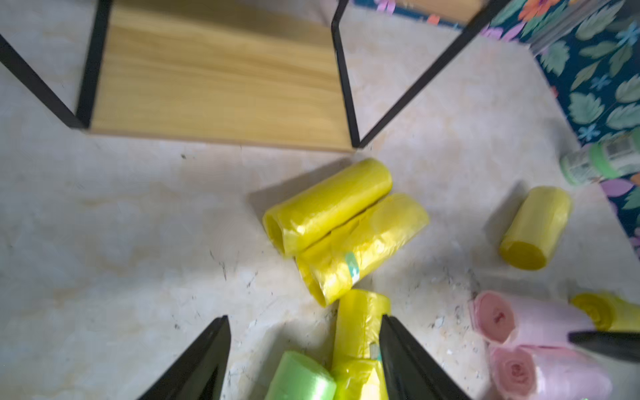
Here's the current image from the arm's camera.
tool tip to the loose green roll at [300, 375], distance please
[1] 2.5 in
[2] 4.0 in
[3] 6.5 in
2
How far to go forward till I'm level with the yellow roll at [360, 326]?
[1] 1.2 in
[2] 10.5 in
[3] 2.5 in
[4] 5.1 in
3
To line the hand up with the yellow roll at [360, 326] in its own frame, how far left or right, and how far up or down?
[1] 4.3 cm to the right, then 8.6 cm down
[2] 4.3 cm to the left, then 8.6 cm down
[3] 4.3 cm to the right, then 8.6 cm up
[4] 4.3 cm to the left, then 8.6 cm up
1
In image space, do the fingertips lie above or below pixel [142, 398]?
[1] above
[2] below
1
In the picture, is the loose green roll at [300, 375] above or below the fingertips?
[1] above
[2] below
2
